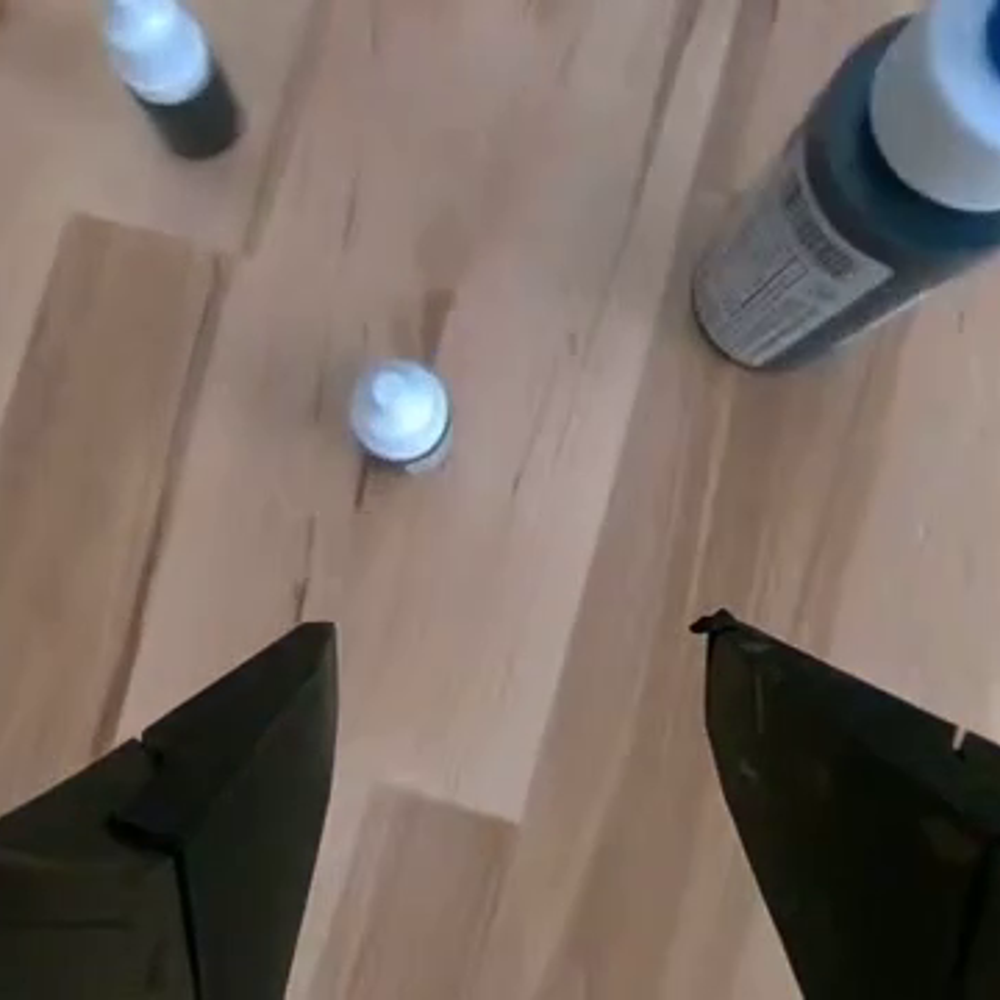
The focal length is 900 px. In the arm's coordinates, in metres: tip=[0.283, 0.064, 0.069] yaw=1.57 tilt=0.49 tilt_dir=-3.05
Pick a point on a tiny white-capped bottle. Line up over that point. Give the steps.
Tiny white-capped bottle: at (404, 412)
Spot straight below the gripper: (514, 639)
Error right in the picture ≈ -0.020 m
Error up in the picture ≈ 0.041 m
Picture right, in the arm's axes = (cos(yaw), sin(yaw)) = (cos(1.57), sin(1.57)) = (0.001, 1.000)
Picture up, in the arm's axes = (-sin(yaw), cos(yaw)) = (-1.000, 0.001)
Move = error right · picture right + error up · picture up = -0.020 · (0.001, 1.000) + 0.041 · (-1.000, 0.001) = (-0.041, -0.020) m
Target = tip + move = (0.283, 0.064) + (-0.041, -0.020) = (0.242, 0.044) m
Length of the move = √((-0.041)² + (-0.020)²) = 0.046 m
Already lined up (within 0.02 m)? 0.046 ≥ 0.02, so no
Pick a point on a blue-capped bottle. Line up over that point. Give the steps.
Blue-capped bottle: at (934, 168)
Spot straight below the gripper: (514, 639)
Error right in the picture ≈ 0.051 m
Error up in the picture ≈ 0.059 m
Picture right, in the arm's axes = (cos(yaw), sin(yaw)) = (cos(1.57), sin(1.57)) = (0.001, 1.000)
Picture up, in the arm's axes = (-sin(yaw), cos(yaw)) = (-1.000, 0.001)
Move = error right · picture right + error up · picture up = 0.051 · (0.001, 1.000) + 0.059 · (-1.000, 0.001) = (-0.059, 0.051) m
Target = tip + move = (0.283, 0.064) + (-0.059, 0.051) = (0.224, 0.115) m
Length of the move = √((-0.059)² + 0.051²) = 0.078 m
Already lined up (within 0.02 m)? 0.078 ≥ 0.02, so no
